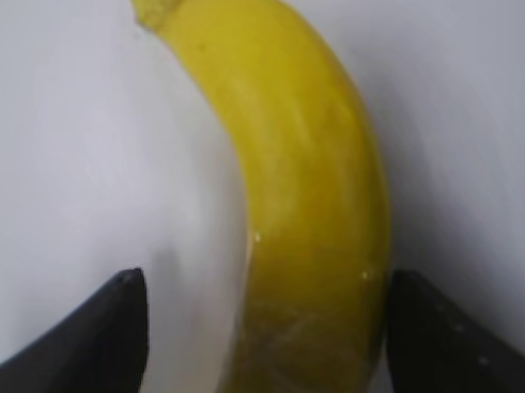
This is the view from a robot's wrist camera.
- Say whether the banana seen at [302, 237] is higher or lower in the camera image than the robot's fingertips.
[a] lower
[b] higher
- [b]
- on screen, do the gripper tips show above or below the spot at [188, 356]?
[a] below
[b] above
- [b]
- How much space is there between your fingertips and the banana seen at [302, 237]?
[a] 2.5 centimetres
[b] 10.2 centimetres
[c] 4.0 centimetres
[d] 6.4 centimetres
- [a]
